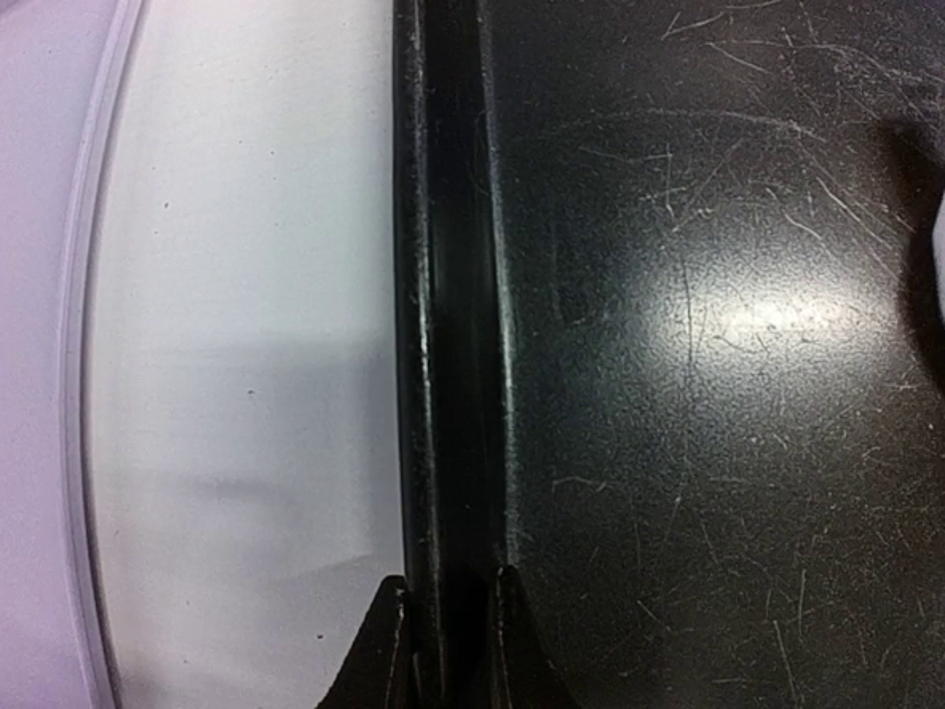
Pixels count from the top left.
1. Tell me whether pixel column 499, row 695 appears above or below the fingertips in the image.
Pixel column 499, row 695 appears below the fingertips in the image.
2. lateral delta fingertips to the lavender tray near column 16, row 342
It's 5.3 in to the left.
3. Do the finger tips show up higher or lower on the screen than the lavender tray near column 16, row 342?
The finger tips are lower in the 2D image.
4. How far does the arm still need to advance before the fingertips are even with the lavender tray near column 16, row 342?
2.2 in more.
